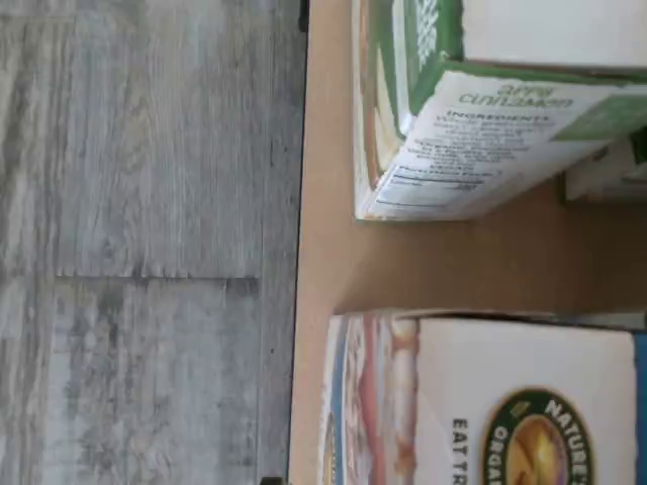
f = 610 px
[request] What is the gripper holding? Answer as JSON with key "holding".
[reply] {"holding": null}
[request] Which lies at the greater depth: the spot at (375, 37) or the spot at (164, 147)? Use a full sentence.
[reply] Out of the spot at (375, 37) and the spot at (164, 147), the one further from the camera is the spot at (164, 147).
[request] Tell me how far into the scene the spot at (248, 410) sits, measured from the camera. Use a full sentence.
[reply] From the viewpoint of this photo, the spot at (248, 410) is 38.7 cm away.
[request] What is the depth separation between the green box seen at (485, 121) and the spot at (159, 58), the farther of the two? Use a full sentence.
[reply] Along the optical axis, the spot at (159, 58) lies beyond the green box seen at (485, 121) by 26.2 cm.
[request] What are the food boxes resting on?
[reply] The food boxes are on a brown surface.
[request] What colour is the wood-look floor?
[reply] The wood-look floor is grey.
